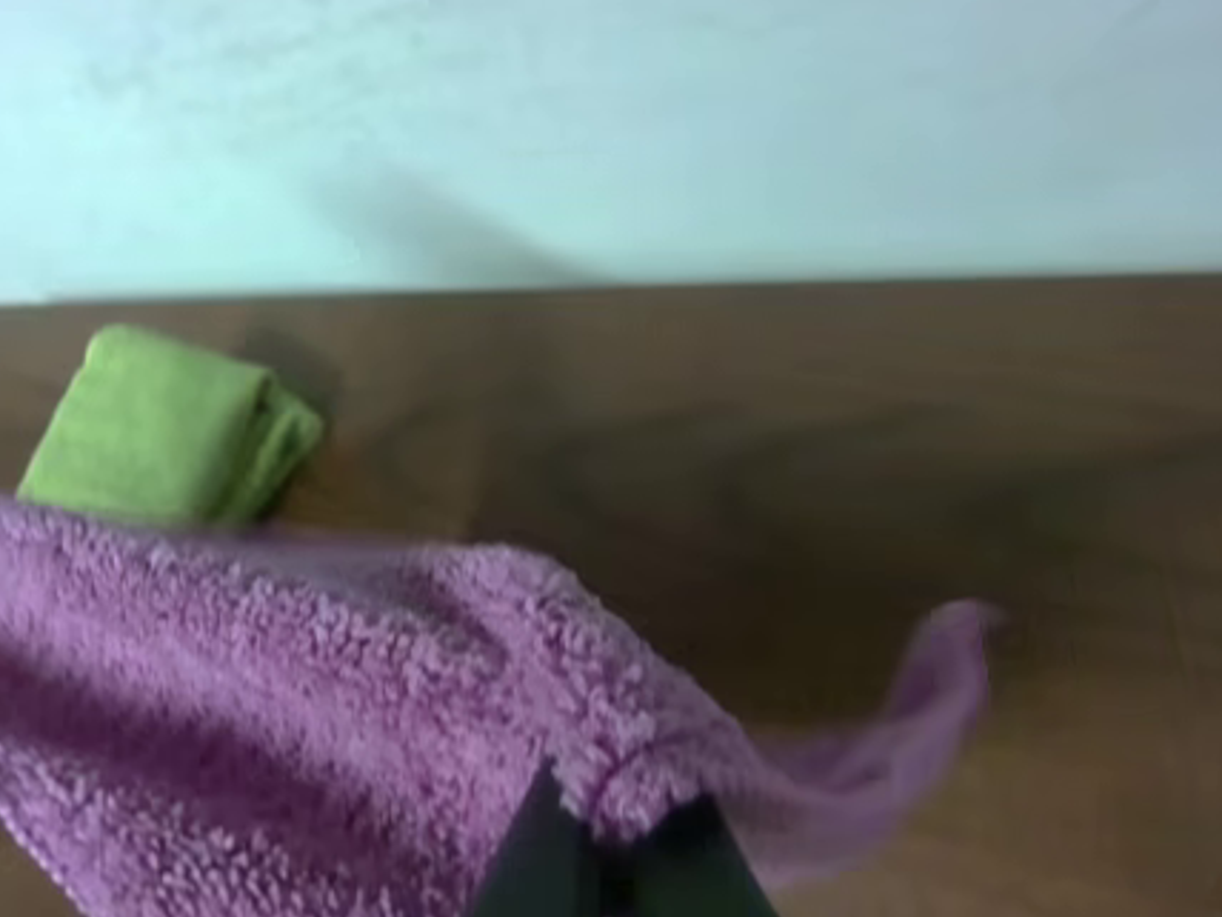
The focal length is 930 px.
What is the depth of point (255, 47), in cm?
45.5
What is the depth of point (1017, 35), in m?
0.324
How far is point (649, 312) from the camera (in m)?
0.458
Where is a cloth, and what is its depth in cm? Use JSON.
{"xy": [175, 444], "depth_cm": 48.7}
